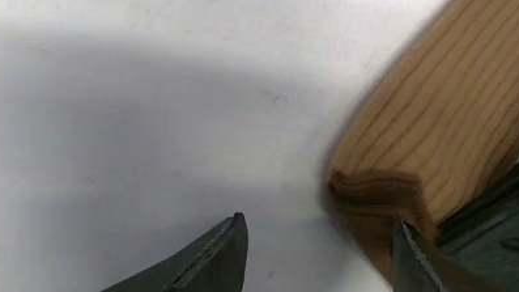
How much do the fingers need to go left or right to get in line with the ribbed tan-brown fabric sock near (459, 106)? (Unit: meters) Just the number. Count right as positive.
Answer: 0.051
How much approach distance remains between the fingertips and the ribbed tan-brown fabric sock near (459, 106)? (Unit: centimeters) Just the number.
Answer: 5.9
